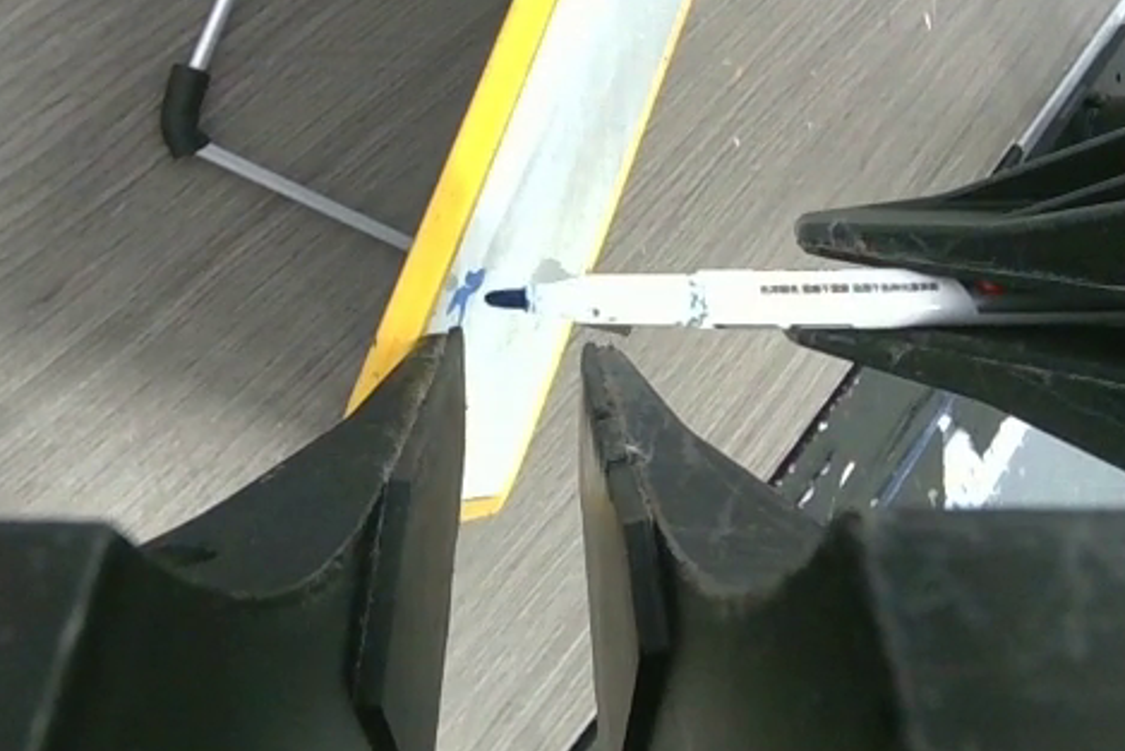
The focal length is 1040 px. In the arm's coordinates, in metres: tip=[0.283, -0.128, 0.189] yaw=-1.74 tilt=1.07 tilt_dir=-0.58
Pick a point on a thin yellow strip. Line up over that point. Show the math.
Thin yellow strip: pixel (437, 241)
Spot straight below the gripper: (155, 326)
Gap right in the picture ≈ -0.009 m (as if seen from straight overhead; perspective puts the point's pixel right of the landing spot)
Gap up in the picture ≈ 0.017 m
Picture right, in the arm's axes = (cos(yaw), sin(yaw)) = (cos(-1.74), sin(-1.74)) = (-0.168, -0.986)
Picture up, in the arm's axes = (-sin(yaw), cos(yaw)) = (0.986, -0.168)
Move = gap right · picture right + gap up · picture up = -0.009 · (-0.168, -0.986) + 0.017 · (0.986, -0.168) = (0.018, 0.006) m
Target = tip + move = (0.283, -0.128) + (0.018, 0.006) = (0.301, -0.122) m
Length of the move = √(0.018² + 0.006²) = 0.019 m
Lined up before moving (within 0.02 m)? 0.019 < 0.02, so yes
